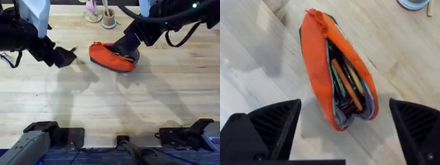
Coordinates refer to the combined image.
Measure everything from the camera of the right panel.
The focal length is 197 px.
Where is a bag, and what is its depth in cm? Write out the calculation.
Pixel: (321, 74)
Endpoints: (309, 9), (356, 116)
Size in the image = √((356 − 309)² + (116 − 9)²) = 117 px
Actual size ≈ 21.3 cm
Depth = focal length × actual size ÷ size in the image = 197 × 21.3 ÷ 117 = 35.9 cm
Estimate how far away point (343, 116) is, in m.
0.38
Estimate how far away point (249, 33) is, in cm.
39.9
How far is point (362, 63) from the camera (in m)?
0.33
